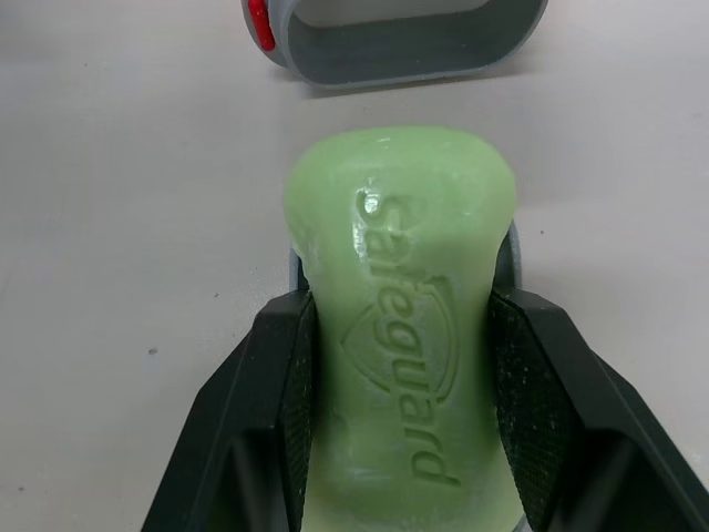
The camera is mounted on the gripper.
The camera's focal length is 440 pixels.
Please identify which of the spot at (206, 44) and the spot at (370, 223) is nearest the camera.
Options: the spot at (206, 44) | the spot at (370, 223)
the spot at (370, 223)
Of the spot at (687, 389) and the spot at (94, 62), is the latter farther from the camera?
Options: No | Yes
Yes
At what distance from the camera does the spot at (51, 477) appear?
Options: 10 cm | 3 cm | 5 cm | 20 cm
10 cm
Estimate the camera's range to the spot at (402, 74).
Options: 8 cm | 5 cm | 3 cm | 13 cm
13 cm
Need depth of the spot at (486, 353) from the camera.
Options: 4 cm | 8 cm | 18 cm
8 cm
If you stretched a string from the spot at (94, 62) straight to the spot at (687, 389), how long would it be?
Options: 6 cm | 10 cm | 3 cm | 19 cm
19 cm
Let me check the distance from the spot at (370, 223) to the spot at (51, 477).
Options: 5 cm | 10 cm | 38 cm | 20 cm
10 cm
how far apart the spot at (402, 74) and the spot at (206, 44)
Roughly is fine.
6 cm
